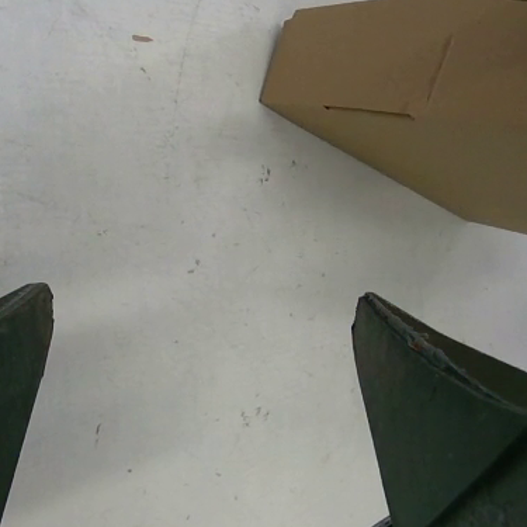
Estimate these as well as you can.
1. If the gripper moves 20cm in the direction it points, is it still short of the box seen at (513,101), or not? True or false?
False
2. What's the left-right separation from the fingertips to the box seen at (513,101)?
Right: 12.0cm
